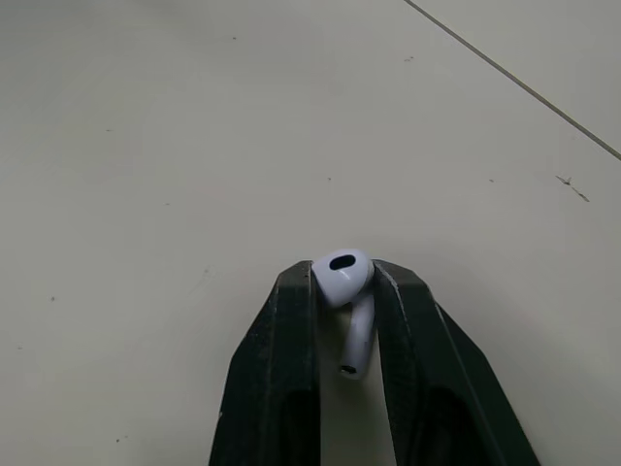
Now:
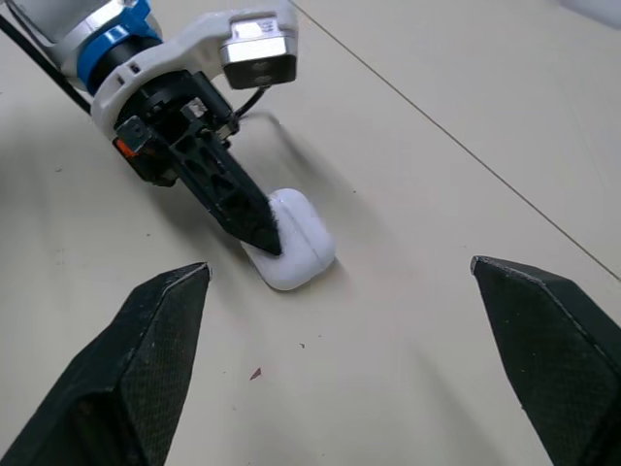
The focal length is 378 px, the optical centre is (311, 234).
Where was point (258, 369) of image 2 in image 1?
out of view
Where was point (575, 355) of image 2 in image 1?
on the gripper
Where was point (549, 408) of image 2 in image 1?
on the gripper
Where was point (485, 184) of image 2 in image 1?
out of view
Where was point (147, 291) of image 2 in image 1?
on the gripper
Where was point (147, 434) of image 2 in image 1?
on the gripper
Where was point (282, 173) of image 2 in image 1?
out of view
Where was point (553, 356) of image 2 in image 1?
on the gripper
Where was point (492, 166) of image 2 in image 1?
out of view
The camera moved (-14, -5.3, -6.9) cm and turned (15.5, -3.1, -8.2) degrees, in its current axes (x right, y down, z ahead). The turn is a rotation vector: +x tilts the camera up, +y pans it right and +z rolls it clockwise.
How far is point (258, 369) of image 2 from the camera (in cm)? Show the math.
Match in image 1: out of view, so can't triangulate
Estimated depth ≈ 20.7 cm
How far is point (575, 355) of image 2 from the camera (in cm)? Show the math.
Match in image 1: it moves with the camera, so can't triangulate
Estimated depth ≈ 6.4 cm
